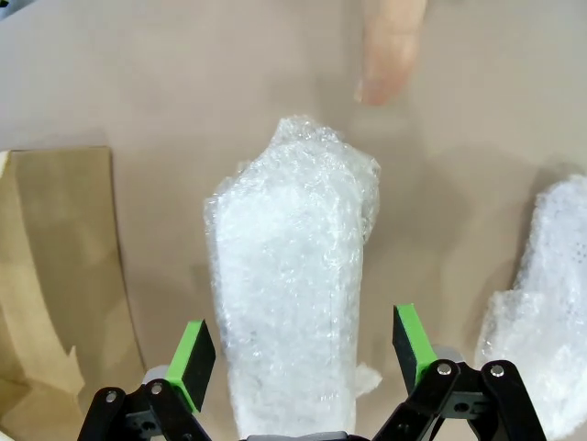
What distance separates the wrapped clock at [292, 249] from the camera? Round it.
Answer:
11cm
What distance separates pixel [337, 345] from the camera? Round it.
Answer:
12cm
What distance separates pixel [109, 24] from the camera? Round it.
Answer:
18cm
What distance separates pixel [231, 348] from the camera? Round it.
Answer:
13cm
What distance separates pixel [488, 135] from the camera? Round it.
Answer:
17cm
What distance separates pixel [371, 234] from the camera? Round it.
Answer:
19cm
